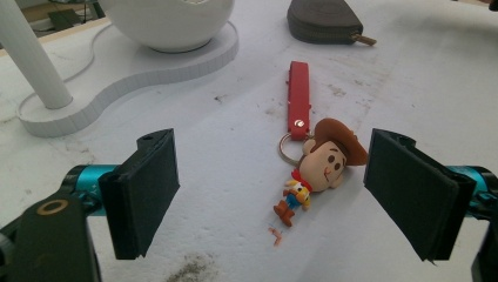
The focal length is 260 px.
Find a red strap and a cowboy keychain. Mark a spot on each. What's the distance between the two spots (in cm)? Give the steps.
Red strap: pixel (297, 120), depth ≈ 20.6 cm
Cowboy keychain: pixel (334, 150), depth ≈ 16.2 cm
Difference across the image ≈ 2.7 cm
Depth difference = 20.6 - 16.2 = 4.4 cm
Straight-line distance = sqrt(difference across the image^2 + depth difference^2) = sqrt(2.7^2 + 4.4^2) = 5.2 cm
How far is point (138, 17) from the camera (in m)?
0.221
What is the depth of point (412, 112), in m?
0.230
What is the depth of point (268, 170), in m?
0.179
